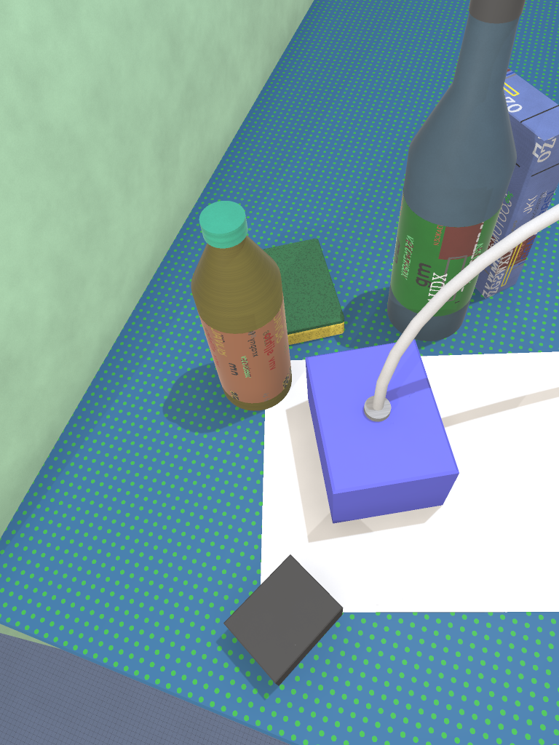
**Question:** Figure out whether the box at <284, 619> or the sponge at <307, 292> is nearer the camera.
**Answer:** The box.

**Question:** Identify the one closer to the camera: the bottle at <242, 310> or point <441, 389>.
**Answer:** The bottle at <242, 310>.

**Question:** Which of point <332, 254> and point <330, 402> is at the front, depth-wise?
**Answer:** Point <330, 402>.

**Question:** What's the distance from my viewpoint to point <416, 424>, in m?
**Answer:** 0.426 m.

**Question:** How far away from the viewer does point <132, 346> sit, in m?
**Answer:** 0.577 m.

